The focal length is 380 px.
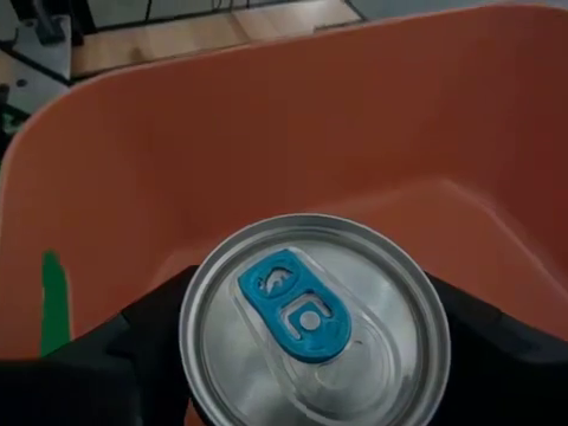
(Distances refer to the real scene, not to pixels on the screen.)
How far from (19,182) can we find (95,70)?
0.866 ft

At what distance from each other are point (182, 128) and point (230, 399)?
0.137m

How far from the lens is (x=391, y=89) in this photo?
207 millimetres

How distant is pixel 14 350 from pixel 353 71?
0.577ft

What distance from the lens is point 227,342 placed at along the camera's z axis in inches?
2.72

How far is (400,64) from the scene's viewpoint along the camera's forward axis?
19.9 centimetres

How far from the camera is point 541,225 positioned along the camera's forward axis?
240mm

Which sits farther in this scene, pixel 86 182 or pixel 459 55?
pixel 459 55

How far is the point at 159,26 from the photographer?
39.0 centimetres

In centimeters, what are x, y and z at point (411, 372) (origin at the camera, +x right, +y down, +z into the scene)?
(2.2, 2.8, 6.8)

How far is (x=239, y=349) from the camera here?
0.068 m

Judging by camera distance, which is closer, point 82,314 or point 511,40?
point 82,314

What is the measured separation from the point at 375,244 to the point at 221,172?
5.36 inches

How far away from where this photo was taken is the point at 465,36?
19.9 centimetres

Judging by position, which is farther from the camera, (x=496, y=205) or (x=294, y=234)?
(x=496, y=205)

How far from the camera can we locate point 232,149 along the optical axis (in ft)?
0.644

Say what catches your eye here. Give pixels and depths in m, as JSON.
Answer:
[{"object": "soda can", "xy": [315, 320], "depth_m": 0.070}]

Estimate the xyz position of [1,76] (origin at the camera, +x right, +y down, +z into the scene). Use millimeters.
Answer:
(-236, -114, 300)
